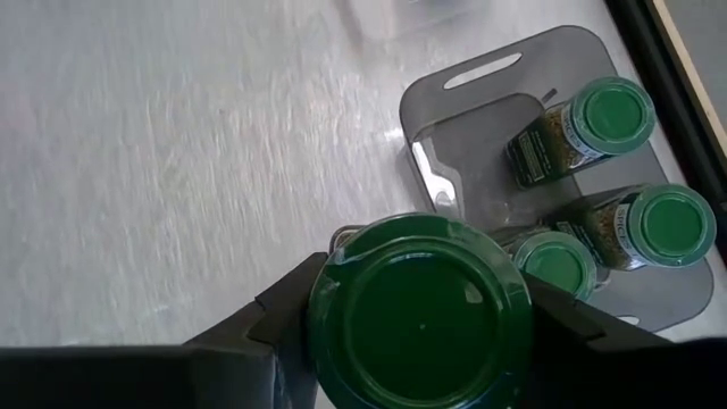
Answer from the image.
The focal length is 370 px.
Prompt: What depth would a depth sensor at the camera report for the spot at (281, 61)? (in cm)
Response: 33.6 centimeters

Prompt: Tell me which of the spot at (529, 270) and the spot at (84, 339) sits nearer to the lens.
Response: the spot at (529, 270)

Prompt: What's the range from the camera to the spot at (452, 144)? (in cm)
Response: 31.5 centimeters

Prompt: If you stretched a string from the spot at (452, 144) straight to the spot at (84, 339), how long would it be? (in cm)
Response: 36.1 centimeters

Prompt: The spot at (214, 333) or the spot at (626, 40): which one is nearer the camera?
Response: the spot at (214, 333)

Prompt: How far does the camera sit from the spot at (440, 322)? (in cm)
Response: 7.3 centimeters

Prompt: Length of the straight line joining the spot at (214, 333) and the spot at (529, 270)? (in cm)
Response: 17.2 centimeters

